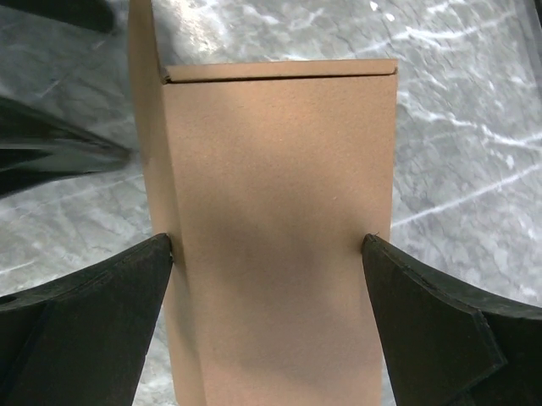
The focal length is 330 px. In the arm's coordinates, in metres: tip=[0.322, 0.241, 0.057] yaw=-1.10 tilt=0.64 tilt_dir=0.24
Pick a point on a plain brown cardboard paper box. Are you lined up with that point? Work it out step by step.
Plain brown cardboard paper box: at (268, 156)
Going straight down, the gripper lands at: (265, 242)
Error right in the picture ≈ 0.000 m
Error up in the picture ≈ 0.039 m
Picture right, in the arm's axes = (cos(yaw), sin(yaw)) = (cos(-1.10), sin(-1.10)) = (0.454, -0.891)
Picture up, in the arm's axes = (-sin(yaw), cos(yaw)) = (0.891, 0.454)
Move = error right × picture right + error up × picture up = 0.000 × (0.454, -0.891) + 0.039 × (0.891, 0.454) = (0.035, 0.018) m
Target = tip + move = (0.322, 0.241) + (0.035, 0.018) = (0.357, 0.259) m
Distance to move = √(0.035² + 0.018²) = 0.039 m
Lined up (within 0.02 m)? 0.039 ≥ 0.02, so no
